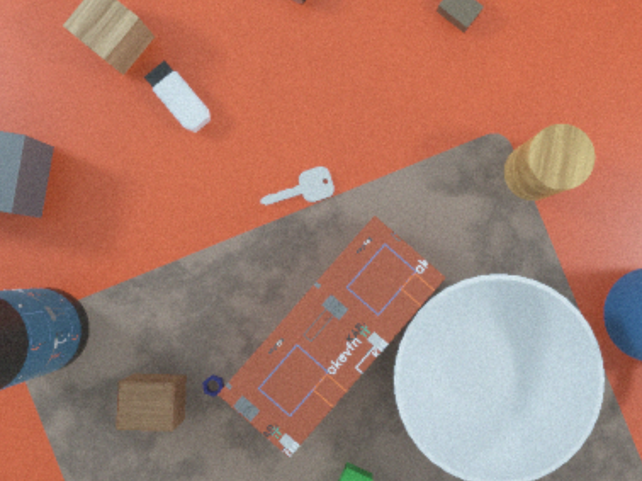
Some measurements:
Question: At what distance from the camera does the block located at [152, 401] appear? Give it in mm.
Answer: The camera is 426 millimeters from the block located at [152, 401].

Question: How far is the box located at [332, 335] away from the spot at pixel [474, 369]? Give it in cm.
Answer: Looks like 11.3 centimeters.

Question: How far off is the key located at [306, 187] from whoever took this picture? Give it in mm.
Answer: Roughly 459 millimeters from the viewpoint.

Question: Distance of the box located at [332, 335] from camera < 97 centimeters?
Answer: yes

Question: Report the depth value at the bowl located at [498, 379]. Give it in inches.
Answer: Approximately 17.6 inches.

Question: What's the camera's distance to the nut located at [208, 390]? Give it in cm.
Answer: That's 45.4 centimeters.

